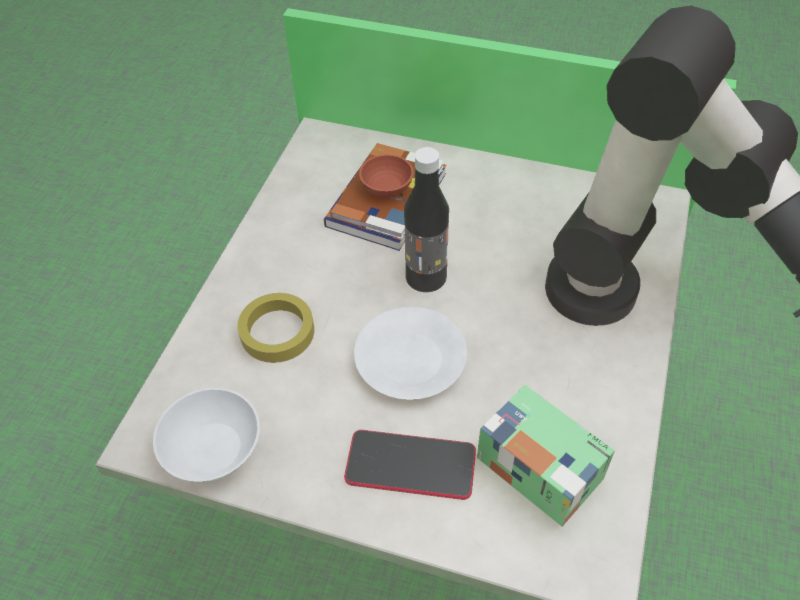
### Compute the depth of the plate @ column 410, row 353 in camera coordinates. No need to be exact.
about 109 cm

### How far is the bottle @ column 426, row 226 from where the picture was taken? No need to be exact.
about 106 cm

### What is the depth value of the bowl @ column 386, row 175? No need to be exact.
about 126 cm

### I'm trying to tell which is farther from the camera, the box @ column 543, row 454 or pixel column 43, row 542.
pixel column 43, row 542

### What distance separates the box @ column 543, row 454 from the plate @ column 410, row 353? No need to be exact.
about 25 cm

